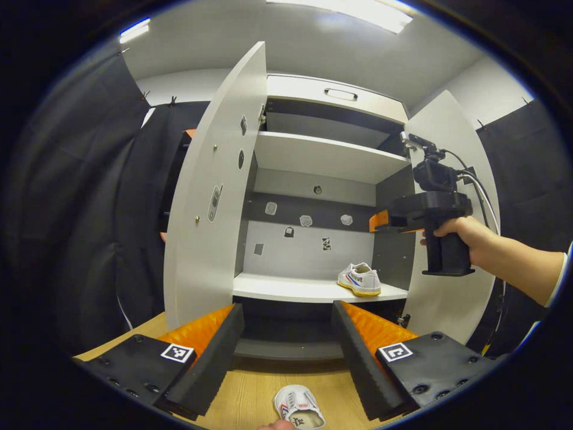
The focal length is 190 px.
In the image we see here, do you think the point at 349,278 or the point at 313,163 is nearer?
the point at 349,278

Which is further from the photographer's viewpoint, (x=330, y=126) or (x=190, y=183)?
(x=330, y=126)

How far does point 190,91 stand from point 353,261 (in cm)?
164.4

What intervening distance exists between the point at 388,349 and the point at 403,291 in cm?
50.5

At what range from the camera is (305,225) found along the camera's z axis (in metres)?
0.705

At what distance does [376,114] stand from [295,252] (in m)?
0.631

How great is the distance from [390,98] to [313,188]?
547 millimetres

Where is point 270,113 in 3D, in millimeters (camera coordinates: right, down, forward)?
(-57, -416, 603)

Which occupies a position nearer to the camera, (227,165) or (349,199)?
(227,165)

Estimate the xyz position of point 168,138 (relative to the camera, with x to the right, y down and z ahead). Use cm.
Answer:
(-70.9, -52.8, 90.7)

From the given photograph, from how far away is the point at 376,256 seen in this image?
667 mm

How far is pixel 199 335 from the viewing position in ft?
0.285

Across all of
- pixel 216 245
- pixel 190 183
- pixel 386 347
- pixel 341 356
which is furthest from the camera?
pixel 341 356

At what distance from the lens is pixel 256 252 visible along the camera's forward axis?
0.678 m

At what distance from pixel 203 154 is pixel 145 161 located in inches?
39.44

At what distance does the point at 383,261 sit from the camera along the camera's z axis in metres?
0.609

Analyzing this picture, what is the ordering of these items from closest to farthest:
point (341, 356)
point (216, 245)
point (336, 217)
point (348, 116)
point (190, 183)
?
point (190, 183) → point (216, 245) → point (341, 356) → point (348, 116) → point (336, 217)

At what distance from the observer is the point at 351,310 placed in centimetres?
12.2

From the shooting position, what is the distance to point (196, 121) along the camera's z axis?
3.128ft

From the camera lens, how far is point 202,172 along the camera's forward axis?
183 millimetres

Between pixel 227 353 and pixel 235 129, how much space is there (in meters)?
0.317

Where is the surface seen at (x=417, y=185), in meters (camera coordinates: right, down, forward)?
(0.373, -0.098, 0.448)

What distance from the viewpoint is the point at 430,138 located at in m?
0.375
